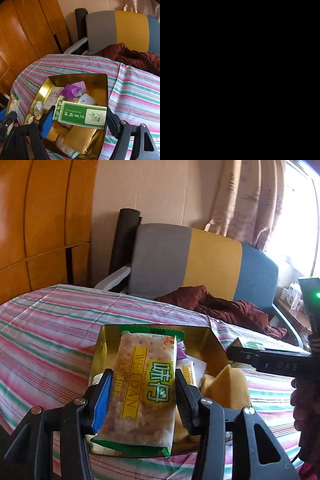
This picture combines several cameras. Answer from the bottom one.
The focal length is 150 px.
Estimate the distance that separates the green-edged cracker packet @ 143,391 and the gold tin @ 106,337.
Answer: 28.0 centimeters.
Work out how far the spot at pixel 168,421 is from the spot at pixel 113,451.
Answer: 13.3 centimeters.
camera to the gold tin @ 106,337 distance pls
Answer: 34.7 centimeters.
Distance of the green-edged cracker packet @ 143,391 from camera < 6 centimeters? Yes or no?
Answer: No.
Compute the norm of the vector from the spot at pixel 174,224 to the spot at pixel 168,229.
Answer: 22.8 centimeters.
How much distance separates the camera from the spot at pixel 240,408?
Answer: 16.3 centimeters.
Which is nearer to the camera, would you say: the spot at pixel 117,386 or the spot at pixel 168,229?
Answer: The spot at pixel 117,386.
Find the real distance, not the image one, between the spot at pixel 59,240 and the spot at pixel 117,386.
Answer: 112.6 centimeters.
